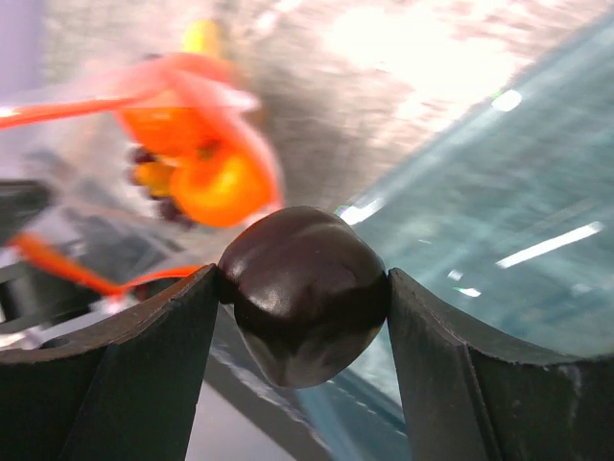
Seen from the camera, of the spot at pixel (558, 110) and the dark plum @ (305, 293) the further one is the spot at pixel (558, 110).
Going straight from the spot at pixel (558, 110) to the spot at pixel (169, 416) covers 26.4 centimetres.
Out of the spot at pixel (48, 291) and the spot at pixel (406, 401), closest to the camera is the spot at pixel (406, 401).
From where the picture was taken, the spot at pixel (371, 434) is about 35.1 centimetres away.
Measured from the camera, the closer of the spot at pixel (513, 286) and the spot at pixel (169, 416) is the spot at pixel (169, 416).
